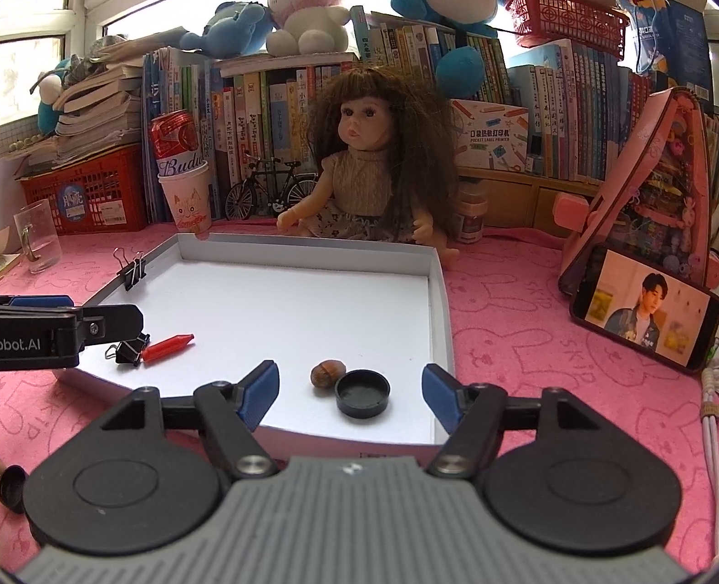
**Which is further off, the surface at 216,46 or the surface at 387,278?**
The surface at 216,46.

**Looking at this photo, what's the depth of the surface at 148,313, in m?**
0.280 m.

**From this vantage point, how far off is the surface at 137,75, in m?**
0.381 m.

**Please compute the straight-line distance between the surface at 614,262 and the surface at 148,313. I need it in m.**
0.448 m.

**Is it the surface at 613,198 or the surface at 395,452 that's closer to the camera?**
The surface at 395,452.

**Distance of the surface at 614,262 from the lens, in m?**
0.255 m.

